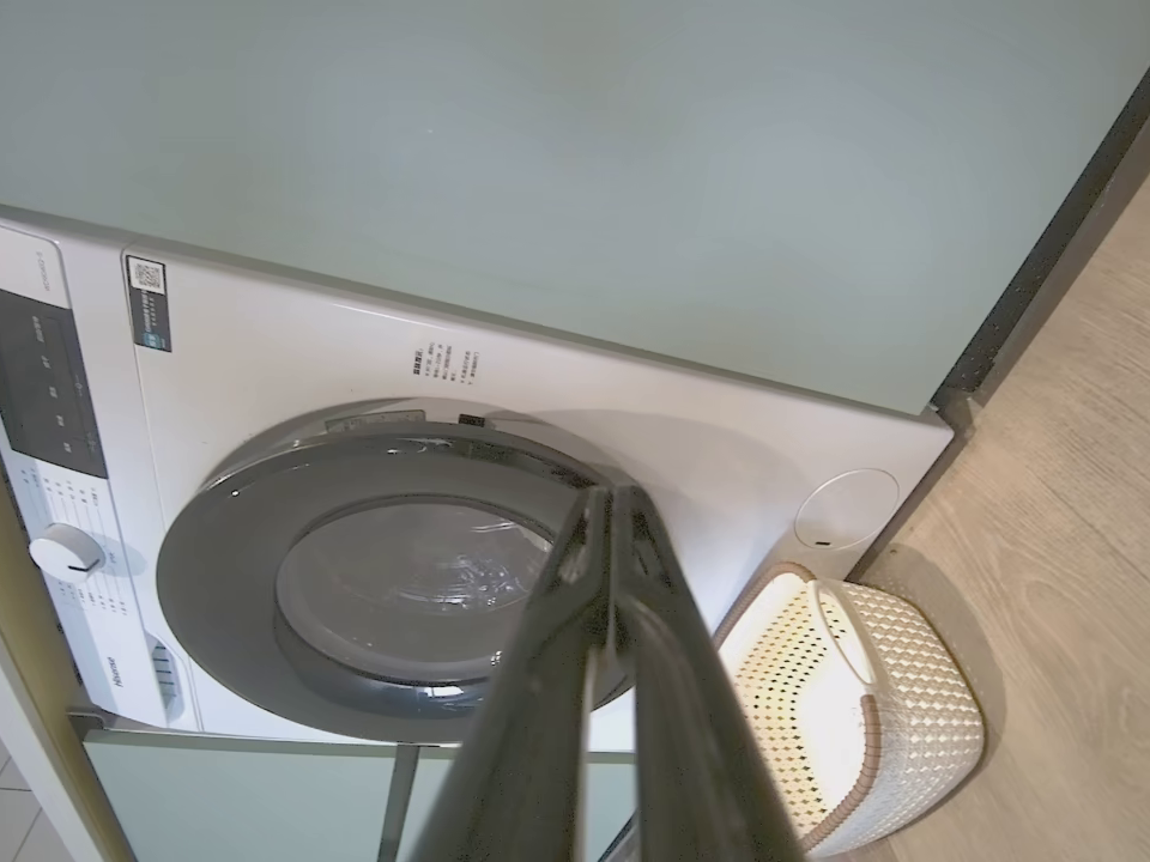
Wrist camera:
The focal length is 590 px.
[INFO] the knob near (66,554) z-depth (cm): 49
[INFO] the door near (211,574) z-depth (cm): 51
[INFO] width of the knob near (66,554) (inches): 2
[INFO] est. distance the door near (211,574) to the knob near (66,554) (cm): 12
